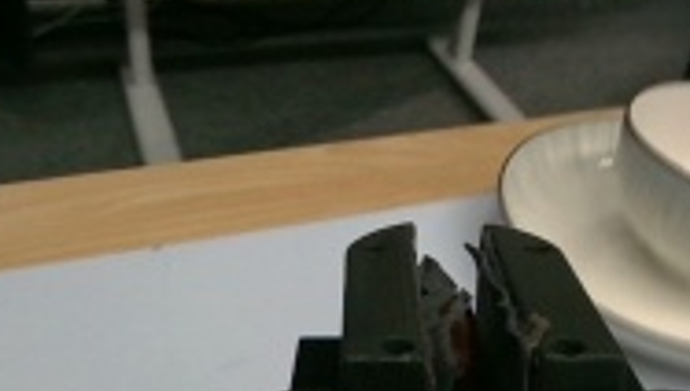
Prompt: What distance separates the surface at 474,49 from the surface at 241,130, in cm? Answer in JSON.
Response: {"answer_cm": 73}

Prompt: What distance separates the surface at 119,145 from the surface at 455,234, in cm? Answer in JSON.
Response: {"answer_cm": 133}

Prompt: What distance separates the surface at 496,326 from the surface at 688,219, in cm? Answer in JSON.
Response: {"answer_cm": 25}

Prompt: Determine whether the surface at 119,145 is positioned at a distance of less than 70 centimeters from the camera. Answer in JSON.
Response: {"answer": false}

Prompt: What distance is the surface at 241,130 from the camera at, in cm? Answer in JSON.
Response: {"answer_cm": 168}

